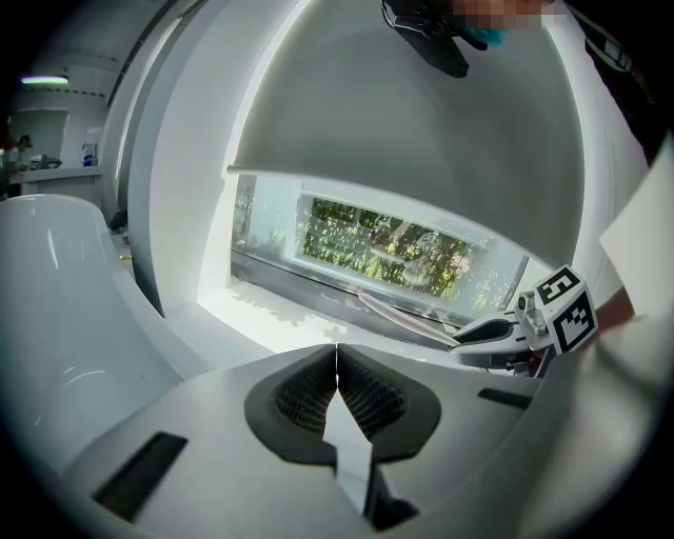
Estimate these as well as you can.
[request] Would you say the surface at (340, 167) lies more than 19 in from where the camera is?
[reply] No.
[request] How far off is the white ledge at (274, 317) from whoever took this picture in inches? Round it.
[reply] About 14 in.
